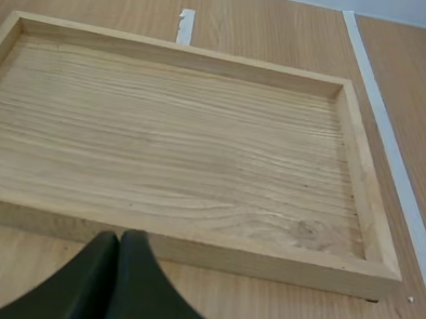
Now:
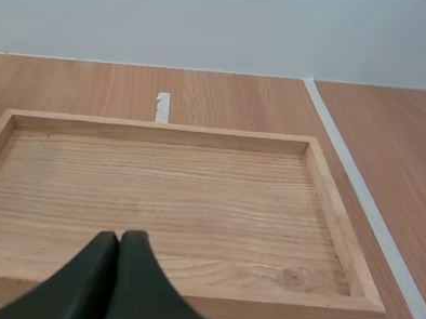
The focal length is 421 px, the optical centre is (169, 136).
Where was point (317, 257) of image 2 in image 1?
[335, 212]
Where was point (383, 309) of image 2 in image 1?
[399, 278]
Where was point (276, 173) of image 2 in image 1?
[301, 115]
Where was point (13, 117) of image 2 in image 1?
[20, 20]
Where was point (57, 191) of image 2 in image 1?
[64, 110]
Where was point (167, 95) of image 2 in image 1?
[191, 13]
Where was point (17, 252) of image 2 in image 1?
[18, 172]
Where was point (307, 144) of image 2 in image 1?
[340, 87]
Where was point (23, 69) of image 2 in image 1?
out of view
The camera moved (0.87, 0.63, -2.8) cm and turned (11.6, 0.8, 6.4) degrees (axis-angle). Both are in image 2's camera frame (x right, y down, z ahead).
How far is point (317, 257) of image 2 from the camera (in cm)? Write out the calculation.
In image 1: (335, 212)
Lens distortion: small
Without the rotation = (335, 212) rotated by (-11.6, -0.8, -6.4) degrees = (350, 284)
Parallax in x = 350 - 317 = 33 px
Pixels from centre = 350 - 169 = 181 px
Depth = (focal length × move right - pixels from centre × move ahead) / parallax = (421 × 0.87 - 181 × (-2.8)) / 33 = (366.27 - (-506.8)) / 33 = 873.07 / 33 = 26.5 cm
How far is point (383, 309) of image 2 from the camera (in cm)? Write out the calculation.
In image 1: (399, 278)
Lens distortion: small
Without the rotation = (399, 278) rotated by (-11.6, -0.8, -6.4) degrees = (432, 350)
Parallax in x = 432 - 383 = 49 px
Pixels from centre = 432 - 169 = 263 px
Depth = (focal length × move right - pixels from centre × move ahead) / parallax = (421 × 0.87 - 263 × (-2.8)) / 49 = (366.27 - (-736.4)) / 49 = 1102.67 / 49 = 22.5 cm
